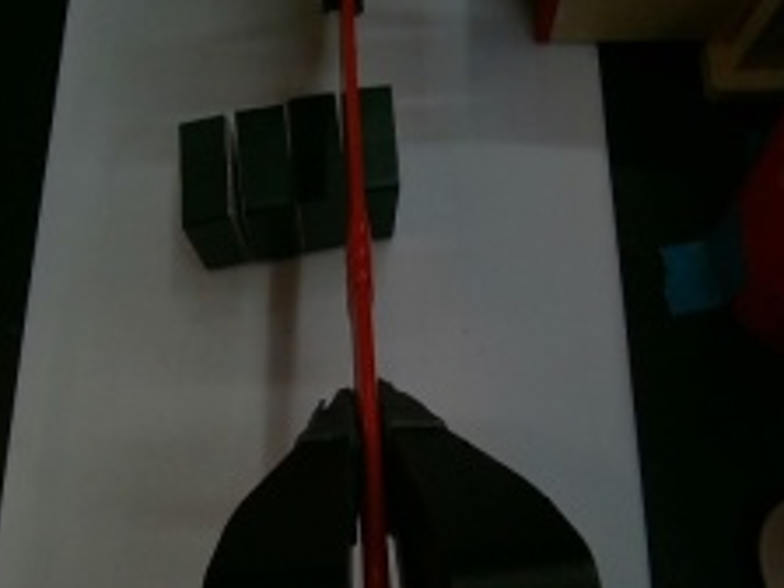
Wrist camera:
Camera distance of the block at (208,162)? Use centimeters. 21.5
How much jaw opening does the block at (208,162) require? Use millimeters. 19
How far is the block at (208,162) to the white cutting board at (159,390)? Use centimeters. 7.6
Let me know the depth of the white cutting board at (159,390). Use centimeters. 23.7
